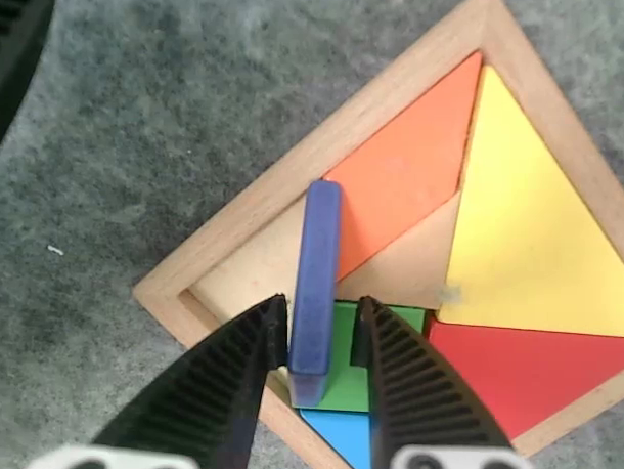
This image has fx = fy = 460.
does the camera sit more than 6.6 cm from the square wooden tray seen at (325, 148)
yes
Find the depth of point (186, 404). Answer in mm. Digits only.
88
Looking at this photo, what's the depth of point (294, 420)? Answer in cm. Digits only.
14.4
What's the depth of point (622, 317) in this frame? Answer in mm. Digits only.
133
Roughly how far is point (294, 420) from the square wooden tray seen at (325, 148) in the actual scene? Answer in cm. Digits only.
8.4
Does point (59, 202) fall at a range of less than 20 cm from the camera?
yes
